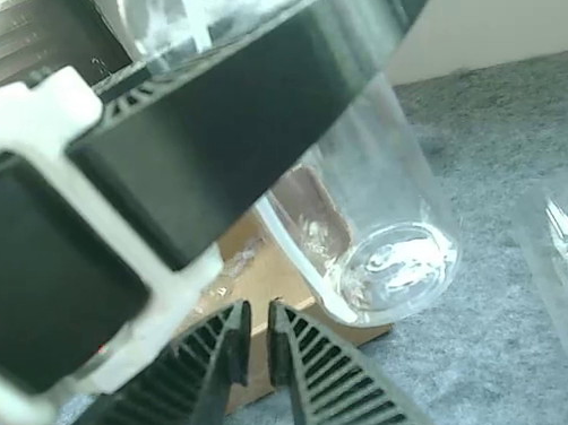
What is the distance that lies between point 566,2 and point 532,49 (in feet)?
0.140

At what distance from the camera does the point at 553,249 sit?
0.251 m

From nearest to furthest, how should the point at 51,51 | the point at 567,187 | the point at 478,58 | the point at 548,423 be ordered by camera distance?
the point at 548,423 < the point at 567,187 < the point at 478,58 < the point at 51,51

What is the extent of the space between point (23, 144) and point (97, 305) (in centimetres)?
2.5

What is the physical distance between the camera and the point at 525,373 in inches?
8.19

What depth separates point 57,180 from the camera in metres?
0.067

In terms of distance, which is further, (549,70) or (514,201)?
(549,70)

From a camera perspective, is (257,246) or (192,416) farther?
(257,246)

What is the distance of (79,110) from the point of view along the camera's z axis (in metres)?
0.068

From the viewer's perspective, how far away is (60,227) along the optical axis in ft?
0.227

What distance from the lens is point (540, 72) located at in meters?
0.387

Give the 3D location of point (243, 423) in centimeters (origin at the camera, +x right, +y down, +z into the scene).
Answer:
(-2.1, 10.8, 26.2)

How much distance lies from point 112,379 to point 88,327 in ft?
0.035

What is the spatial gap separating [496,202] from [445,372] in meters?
0.118

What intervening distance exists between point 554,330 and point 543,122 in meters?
0.173

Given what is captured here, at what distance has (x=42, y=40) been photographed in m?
0.649

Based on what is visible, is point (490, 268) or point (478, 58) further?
point (478, 58)

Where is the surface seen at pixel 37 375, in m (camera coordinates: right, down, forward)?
(-0.035, 0.023, 0.074)

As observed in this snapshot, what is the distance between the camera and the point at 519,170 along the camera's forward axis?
31.0cm

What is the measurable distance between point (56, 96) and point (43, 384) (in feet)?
0.135

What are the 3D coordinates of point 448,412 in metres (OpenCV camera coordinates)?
(0.069, 0.083, 0.212)

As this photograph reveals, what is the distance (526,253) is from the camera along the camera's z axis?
0.257 metres

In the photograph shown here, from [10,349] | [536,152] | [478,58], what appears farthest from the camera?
[478,58]
